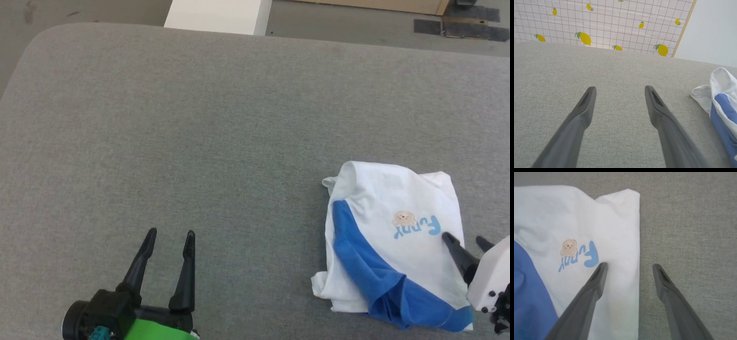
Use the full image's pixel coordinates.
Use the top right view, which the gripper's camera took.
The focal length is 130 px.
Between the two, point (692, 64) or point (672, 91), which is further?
point (692, 64)

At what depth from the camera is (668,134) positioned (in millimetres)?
70

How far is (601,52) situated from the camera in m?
0.411

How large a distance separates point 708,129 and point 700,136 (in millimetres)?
28

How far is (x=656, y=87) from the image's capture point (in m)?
0.296

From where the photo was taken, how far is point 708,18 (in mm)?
1001

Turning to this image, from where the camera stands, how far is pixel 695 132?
0.724 ft

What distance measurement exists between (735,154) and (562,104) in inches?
11.18

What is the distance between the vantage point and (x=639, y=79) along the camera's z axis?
0.309m

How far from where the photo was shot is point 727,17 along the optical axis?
993 millimetres

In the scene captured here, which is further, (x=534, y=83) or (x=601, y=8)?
(x=601, y=8)

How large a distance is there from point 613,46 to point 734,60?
46.42 inches

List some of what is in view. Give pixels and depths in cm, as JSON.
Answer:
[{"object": "lemon-print panel", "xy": [596, 19], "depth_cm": 83.4}]

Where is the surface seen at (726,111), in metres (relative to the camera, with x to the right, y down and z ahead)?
(0.168, 0.045, 0.216)

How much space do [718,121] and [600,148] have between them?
0.668 ft

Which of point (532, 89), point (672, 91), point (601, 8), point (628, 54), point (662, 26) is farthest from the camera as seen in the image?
point (662, 26)

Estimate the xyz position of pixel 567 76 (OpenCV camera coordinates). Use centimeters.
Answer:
(-13.3, -1.8, 28.0)

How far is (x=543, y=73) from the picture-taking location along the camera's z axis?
275 millimetres
